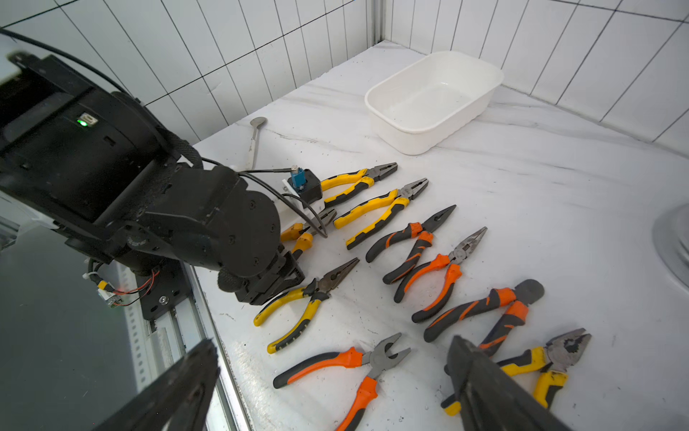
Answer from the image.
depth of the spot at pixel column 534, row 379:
25.6 centimeters
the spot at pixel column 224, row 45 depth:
55.7 centimeters
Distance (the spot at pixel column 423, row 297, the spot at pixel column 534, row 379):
12.9 centimeters
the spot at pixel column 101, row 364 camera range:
33.1 centimeters
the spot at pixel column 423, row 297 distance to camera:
31.9 centimeters
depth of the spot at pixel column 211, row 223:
15.6 centimeters
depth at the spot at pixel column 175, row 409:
7.1 centimeters
